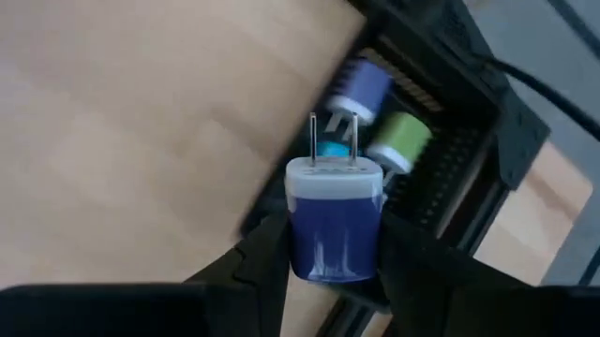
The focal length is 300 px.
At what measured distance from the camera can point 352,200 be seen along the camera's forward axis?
0.280 ft

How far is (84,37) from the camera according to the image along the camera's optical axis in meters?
0.177

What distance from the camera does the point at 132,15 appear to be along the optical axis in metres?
0.182

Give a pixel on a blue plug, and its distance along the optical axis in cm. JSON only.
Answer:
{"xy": [335, 217], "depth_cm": 8.6}

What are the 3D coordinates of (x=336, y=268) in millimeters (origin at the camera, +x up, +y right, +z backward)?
(-29, 10, -89)

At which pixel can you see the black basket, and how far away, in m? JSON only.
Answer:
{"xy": [449, 140], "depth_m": 0.215}

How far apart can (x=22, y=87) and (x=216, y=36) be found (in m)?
0.114

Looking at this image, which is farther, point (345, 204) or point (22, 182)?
point (22, 182)

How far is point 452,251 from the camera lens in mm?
73

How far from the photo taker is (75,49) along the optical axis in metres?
0.177

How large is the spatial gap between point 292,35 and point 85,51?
0.417 feet

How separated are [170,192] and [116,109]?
0.060m

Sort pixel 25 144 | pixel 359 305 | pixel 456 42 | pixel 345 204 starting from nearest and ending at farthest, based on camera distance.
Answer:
1. pixel 345 204
2. pixel 25 144
3. pixel 456 42
4. pixel 359 305

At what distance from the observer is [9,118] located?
0.172 m

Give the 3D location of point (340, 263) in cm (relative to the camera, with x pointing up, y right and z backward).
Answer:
(-2.7, 1.1, -8.8)

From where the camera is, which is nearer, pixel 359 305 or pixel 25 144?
pixel 25 144

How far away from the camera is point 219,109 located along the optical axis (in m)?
0.201

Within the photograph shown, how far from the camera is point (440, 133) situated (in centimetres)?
22.4

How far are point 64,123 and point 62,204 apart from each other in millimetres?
49
